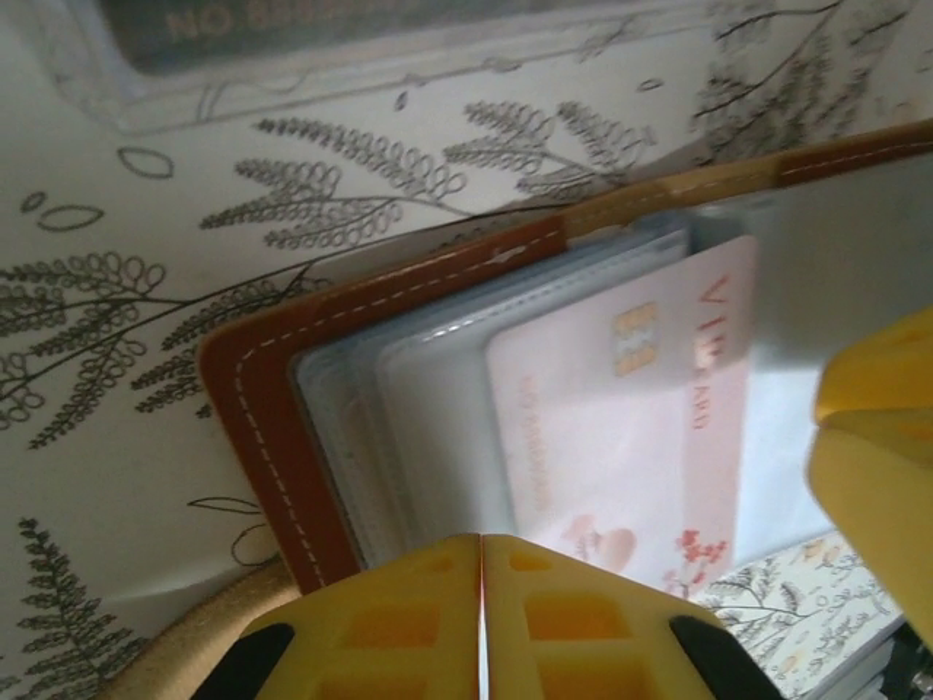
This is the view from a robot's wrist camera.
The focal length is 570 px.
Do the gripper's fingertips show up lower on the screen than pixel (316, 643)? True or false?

False.

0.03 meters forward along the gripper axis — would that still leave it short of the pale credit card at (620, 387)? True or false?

False.

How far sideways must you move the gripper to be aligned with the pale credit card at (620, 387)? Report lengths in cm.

right by 2.3

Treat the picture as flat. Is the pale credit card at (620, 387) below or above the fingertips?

Above.

